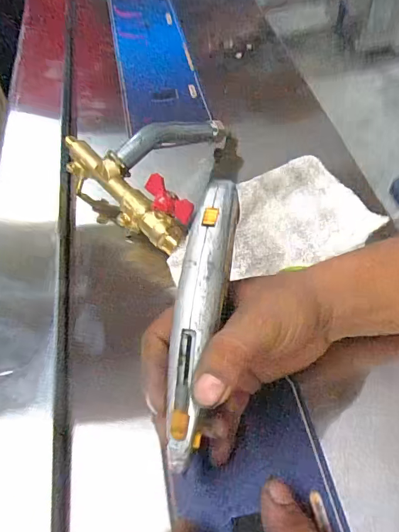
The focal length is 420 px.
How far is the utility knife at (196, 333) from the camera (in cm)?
23.5
